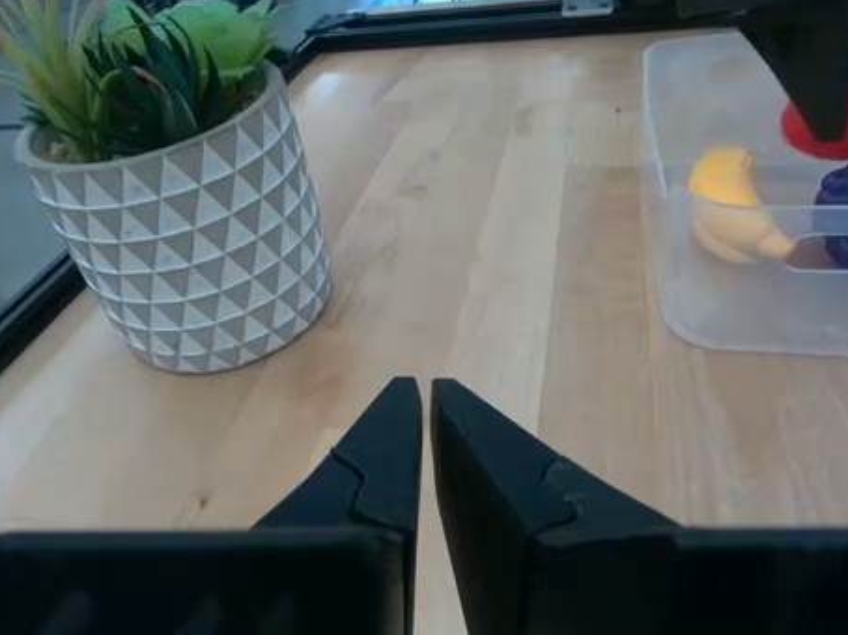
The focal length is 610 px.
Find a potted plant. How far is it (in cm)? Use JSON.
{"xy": [163, 152], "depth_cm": 25.1}
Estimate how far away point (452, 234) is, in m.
0.395
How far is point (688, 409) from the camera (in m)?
0.263
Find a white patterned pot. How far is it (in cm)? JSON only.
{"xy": [187, 223], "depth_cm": 27.2}
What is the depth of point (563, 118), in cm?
49.7
